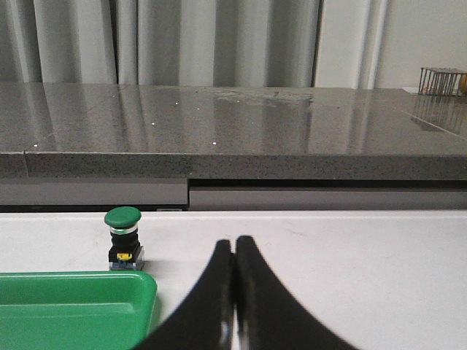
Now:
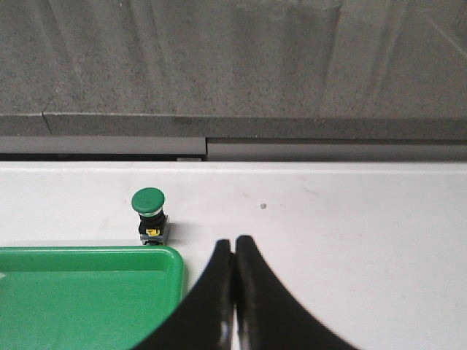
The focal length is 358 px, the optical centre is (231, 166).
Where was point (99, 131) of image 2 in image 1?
[79, 172]
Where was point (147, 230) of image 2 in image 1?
[118, 255]
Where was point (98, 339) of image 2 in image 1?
out of view
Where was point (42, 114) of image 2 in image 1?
[24, 152]
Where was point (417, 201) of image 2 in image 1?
[409, 239]
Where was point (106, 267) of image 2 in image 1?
[66, 298]
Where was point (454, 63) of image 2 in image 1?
[418, 126]
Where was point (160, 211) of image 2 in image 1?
[135, 230]
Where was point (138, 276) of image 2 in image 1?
[102, 308]
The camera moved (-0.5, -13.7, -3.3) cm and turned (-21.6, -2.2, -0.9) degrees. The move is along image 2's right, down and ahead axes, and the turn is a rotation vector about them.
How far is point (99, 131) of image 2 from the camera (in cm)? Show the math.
In image 1: (79, 172)
Lens distortion: small
With the camera's turn undone = (79, 172) rotated by (21.6, 2.2, 0.9) degrees = (86, 30)
Disparity in y = 30 - 131 = -101 px
Pixels from centre = 30 - 166 = -136 px
Depth = (focal length * move down - pixels from centre * move ahead) / disparity = (358 * (-13.7) - (-136) * (-3.3)) / (-101) = (-4904.6 - 448.8) / (-101) = -5353.4 / (-101) = 53.0 cm
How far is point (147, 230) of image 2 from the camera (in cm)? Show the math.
In image 1: (118, 255)
Lens distortion: small
With the camera's turn undone = (118, 255) rotated by (21.6, 2.2, 0.9) degrees = (135, 116)
Disparity in y = 116 - 230 = -114 px
Pixels from centre = 116 - 166 = -50 px
Depth = (focal length * move down - pixels from centre * move ahead) / disparity = (358 * (-13.7) - (-50) * (-3.3)) / (-114) = (-4904.6 - 165) / (-114) = -5069.6 / (-114) = 44.5 cm
